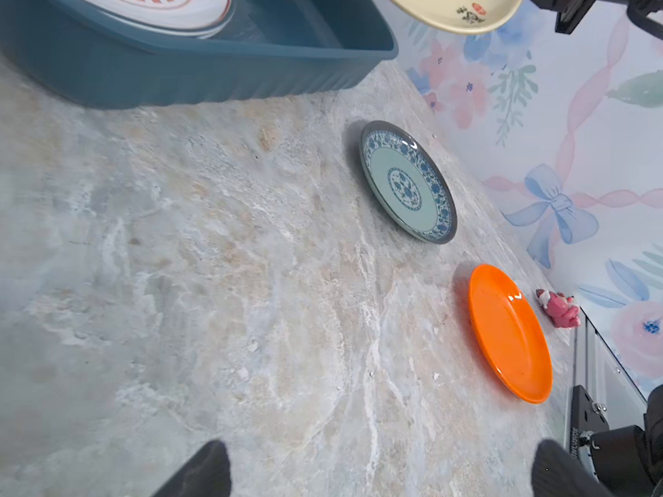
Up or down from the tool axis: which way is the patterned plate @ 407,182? down
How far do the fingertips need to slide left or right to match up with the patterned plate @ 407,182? 2.4cm right
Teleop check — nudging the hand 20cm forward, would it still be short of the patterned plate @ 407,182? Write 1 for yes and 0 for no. 1
